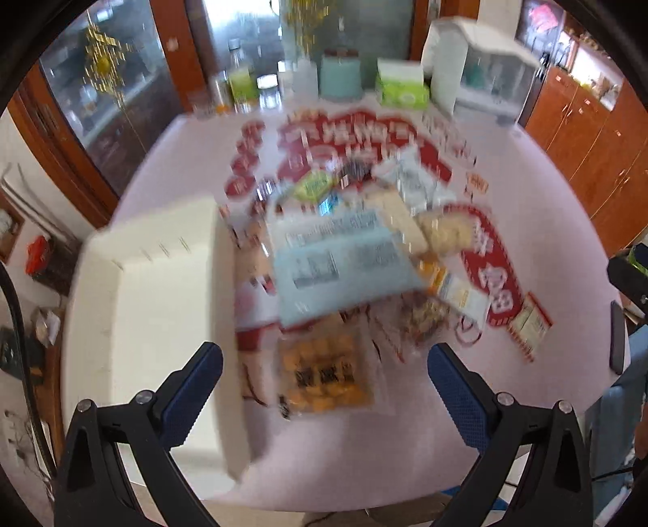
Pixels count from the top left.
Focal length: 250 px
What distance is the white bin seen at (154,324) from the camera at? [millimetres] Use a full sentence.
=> The distance from the camera to the white bin seen at (154,324) is 292 millimetres.
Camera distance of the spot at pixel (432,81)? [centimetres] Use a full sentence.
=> In camera coordinates, the spot at pixel (432,81) has a depth of 48.4 centimetres.
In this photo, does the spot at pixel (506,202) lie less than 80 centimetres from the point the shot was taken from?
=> Yep.
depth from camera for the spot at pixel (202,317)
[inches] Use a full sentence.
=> The camera sees the spot at pixel (202,317) at a depth of 11.6 inches.
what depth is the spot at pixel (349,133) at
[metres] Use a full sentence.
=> From where the picture was taken, the spot at pixel (349,133) is about 0.466 metres away.
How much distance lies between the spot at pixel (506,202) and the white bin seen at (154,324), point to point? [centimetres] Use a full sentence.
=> The spot at pixel (506,202) and the white bin seen at (154,324) are 63.9 centimetres apart.
